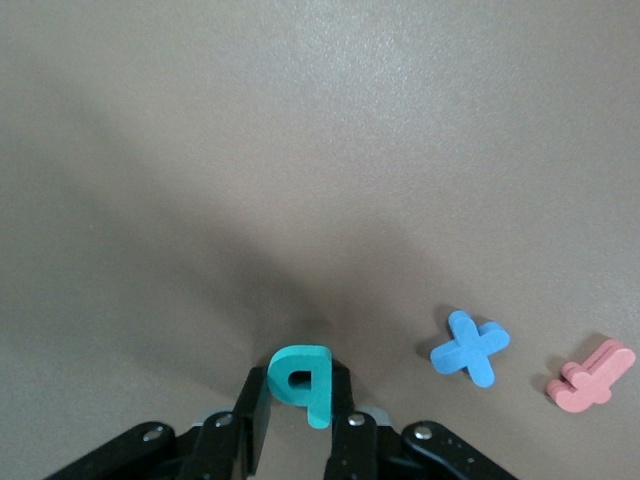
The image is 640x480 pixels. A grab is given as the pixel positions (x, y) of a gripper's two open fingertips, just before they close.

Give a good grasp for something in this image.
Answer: [[398, 388], [536, 296]]

